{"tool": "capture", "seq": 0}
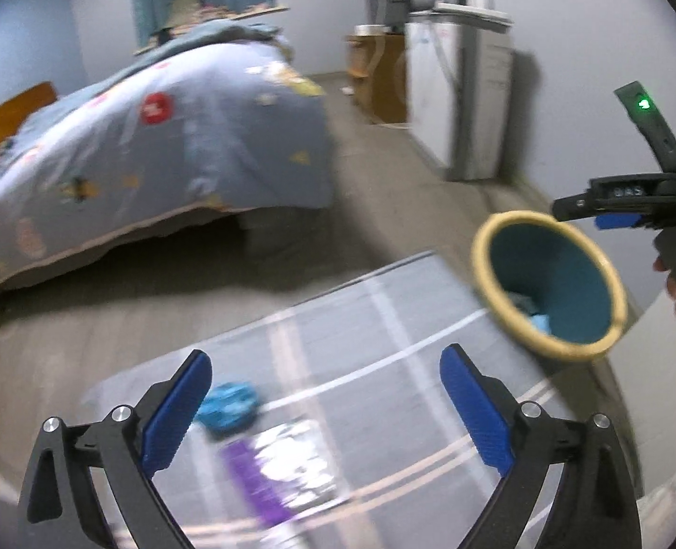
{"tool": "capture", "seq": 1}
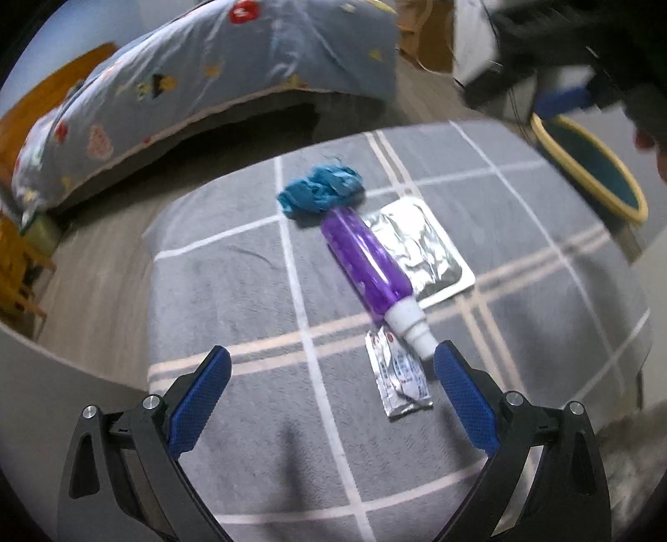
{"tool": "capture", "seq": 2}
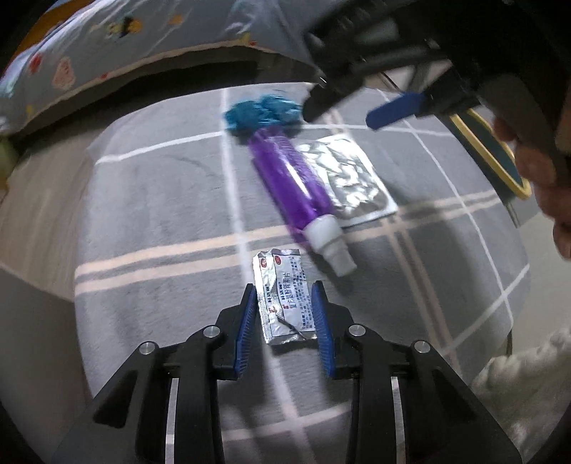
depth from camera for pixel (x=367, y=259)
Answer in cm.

15.3 centimetres

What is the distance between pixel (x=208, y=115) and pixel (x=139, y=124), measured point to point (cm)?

9.0 centimetres

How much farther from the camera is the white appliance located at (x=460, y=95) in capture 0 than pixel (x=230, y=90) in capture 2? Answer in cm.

48.5 centimetres

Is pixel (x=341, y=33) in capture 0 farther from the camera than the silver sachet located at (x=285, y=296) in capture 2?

Yep

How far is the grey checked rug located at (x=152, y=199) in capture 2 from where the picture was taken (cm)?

15.3 centimetres

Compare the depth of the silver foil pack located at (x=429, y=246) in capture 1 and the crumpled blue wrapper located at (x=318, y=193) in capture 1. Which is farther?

The crumpled blue wrapper

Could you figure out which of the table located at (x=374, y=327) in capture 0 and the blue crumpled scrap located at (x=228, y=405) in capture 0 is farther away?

The table

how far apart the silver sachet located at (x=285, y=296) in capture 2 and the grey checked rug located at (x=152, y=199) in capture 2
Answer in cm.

12.9 centimetres

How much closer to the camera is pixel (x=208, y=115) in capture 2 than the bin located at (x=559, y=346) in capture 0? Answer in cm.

3.6 centimetres

